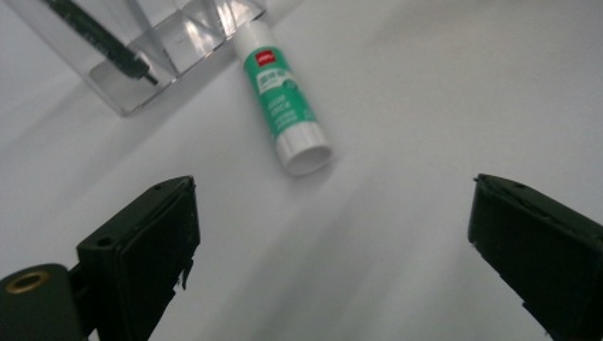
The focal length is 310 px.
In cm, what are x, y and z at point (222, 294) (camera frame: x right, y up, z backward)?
(-3.5, -5.5, -13.7)

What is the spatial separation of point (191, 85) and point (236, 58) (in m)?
0.04

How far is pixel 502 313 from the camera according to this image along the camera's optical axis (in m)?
0.12

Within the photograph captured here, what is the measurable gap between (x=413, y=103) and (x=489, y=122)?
4.2 cm

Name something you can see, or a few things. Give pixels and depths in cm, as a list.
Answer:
- organizer (162,49): 20.6 cm
- glue stick (289,100): 15.3 cm

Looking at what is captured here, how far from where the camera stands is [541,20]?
0.20m

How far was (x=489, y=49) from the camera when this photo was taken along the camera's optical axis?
19.1cm

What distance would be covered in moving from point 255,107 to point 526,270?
0.496ft

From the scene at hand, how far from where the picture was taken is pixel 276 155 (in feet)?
0.55

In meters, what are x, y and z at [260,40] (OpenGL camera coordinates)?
(-0.023, 0.074, -0.175)

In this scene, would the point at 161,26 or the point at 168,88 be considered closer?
the point at 168,88

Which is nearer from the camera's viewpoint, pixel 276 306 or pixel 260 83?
pixel 276 306

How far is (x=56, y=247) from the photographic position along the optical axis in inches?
6.04

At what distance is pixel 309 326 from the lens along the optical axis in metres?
0.13

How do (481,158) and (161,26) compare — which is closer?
(481,158)

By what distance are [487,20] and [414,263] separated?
172mm

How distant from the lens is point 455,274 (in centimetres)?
13.3

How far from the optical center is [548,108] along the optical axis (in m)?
0.17
